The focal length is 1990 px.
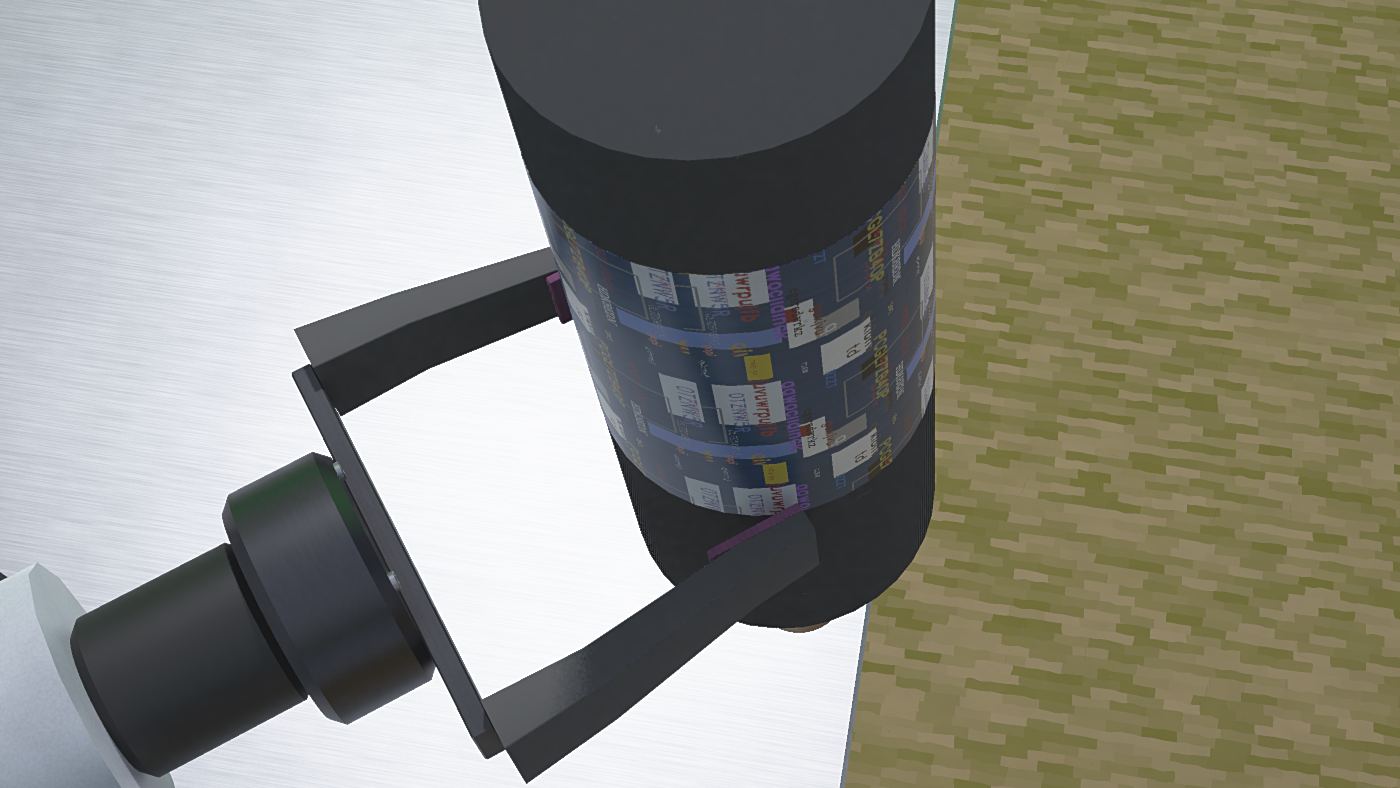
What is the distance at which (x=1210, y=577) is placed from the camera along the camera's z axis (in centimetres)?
177.2

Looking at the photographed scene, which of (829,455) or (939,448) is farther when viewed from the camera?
(939,448)

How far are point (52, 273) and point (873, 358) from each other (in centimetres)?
57.0

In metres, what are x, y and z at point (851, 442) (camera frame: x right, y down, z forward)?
(0.036, 0.012, 0.475)

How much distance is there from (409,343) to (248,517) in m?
0.073

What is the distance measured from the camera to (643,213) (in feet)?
1.249

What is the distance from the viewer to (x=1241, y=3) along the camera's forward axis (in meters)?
2.124

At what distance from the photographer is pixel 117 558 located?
833 millimetres

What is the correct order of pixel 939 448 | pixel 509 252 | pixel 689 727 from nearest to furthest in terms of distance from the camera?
pixel 689 727
pixel 509 252
pixel 939 448

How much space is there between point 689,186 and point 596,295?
0.205 ft

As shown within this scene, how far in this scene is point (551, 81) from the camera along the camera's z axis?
0.373m

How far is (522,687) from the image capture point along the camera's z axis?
46.9cm

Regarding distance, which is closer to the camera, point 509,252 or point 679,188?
point 679,188

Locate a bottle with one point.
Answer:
[746, 264]

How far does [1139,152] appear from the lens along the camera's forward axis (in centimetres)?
202.0

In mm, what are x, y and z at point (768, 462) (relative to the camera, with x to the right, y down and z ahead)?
(16, 16, 471)

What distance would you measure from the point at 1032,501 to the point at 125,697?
1.411 meters

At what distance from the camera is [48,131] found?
951 mm
